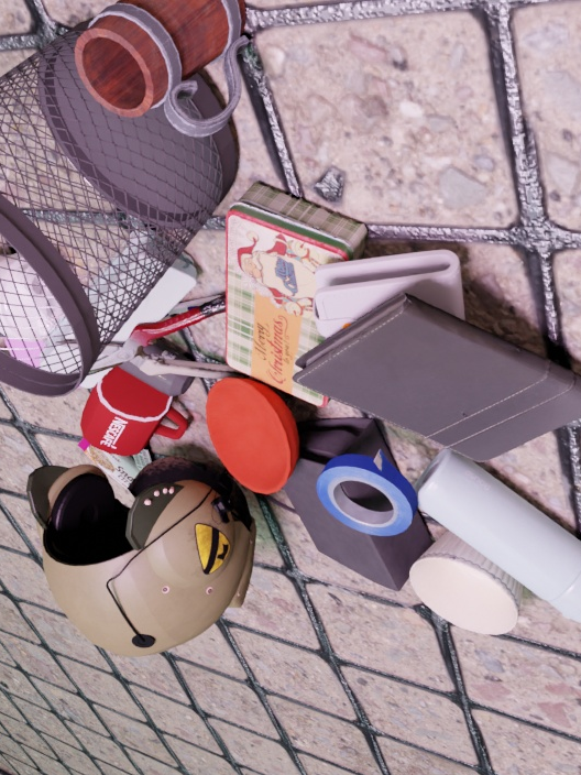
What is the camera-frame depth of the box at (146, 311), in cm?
100.0
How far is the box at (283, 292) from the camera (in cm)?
89.5
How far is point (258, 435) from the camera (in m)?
0.98
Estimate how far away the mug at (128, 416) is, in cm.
114.0
